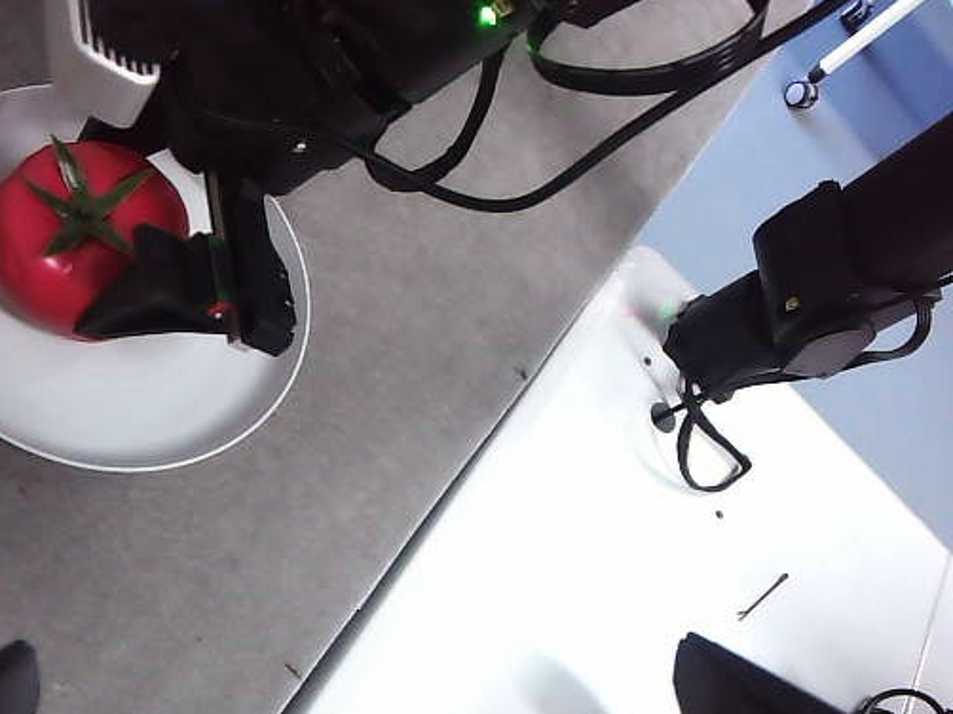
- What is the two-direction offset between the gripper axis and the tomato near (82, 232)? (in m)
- 0.111 meters to the left / 0.033 meters up
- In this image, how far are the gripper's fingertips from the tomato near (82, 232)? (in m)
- approximately 0.272 meters
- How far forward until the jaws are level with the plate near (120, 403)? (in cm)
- approximately 26.4 centimeters
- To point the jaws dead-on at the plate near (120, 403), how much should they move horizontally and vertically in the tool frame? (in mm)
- 108 millimeters to the left / 43 millimeters down
